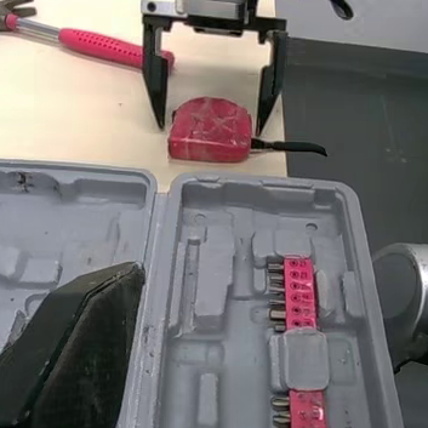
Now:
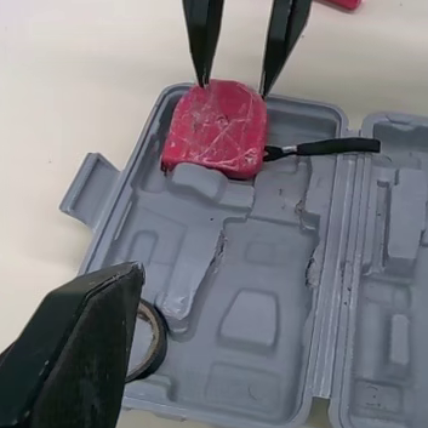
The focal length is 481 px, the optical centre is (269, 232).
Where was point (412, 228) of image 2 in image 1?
[219, 284]
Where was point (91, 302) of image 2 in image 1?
on the gripper
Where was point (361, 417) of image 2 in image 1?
out of view
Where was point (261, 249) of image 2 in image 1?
hidden
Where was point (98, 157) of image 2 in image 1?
out of view
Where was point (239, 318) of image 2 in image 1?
hidden
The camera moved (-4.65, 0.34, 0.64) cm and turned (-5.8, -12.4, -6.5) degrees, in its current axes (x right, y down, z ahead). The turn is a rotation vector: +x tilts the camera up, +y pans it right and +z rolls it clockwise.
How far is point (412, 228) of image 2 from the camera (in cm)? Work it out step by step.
In image 1: (219, 284)
Lens distortion: small
Corrected for the turn = (219, 284) rotated by (5.8, 12.4, 6.5) degrees = (321, 235)
Shift in x = 321 - 412 = -91 px
Pixels from centre = 321 - 269 = 52 px
Depth = (focal length × move right - pixels from centre × move ahead) / shift = (481 × (-4.65) - 52 × 0.64) / (-91) = (-2236.65 - 33.28) / (-91) = -2269.93 / (-91) = 24.9 cm
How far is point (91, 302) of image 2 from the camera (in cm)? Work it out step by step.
In image 1: it moves with the camera, so can't triangulate
Depth ≈ 7.4 cm
